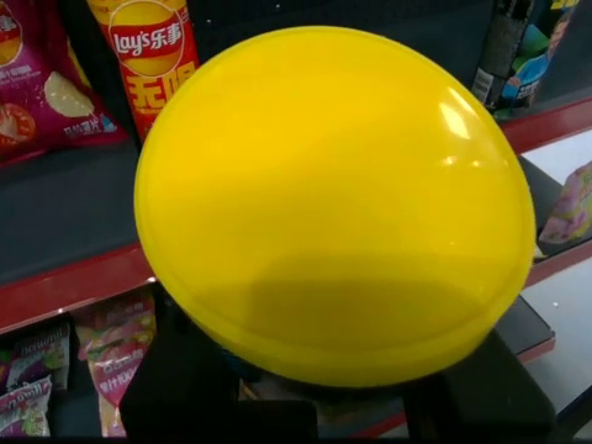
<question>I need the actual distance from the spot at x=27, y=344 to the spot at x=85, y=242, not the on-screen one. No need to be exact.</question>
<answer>As the crow flies, the spot at x=27, y=344 to the spot at x=85, y=242 is 531 millimetres.</answer>
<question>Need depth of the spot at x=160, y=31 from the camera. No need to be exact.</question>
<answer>Along the camera's viewing axis, the spot at x=160, y=31 is 264 millimetres out.</answer>
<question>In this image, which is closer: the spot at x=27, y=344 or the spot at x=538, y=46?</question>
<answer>Out of the spot at x=27, y=344 and the spot at x=538, y=46, closest to the camera is the spot at x=538, y=46.</answer>
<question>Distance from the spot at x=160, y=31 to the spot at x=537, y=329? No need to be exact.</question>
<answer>Between the spot at x=537, y=329 and the spot at x=160, y=31, the distance is 1272 millimetres.</answer>
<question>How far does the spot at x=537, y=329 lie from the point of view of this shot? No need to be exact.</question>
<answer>Relative to the camera, the spot at x=537, y=329 sits at a depth of 1169 millimetres.</answer>
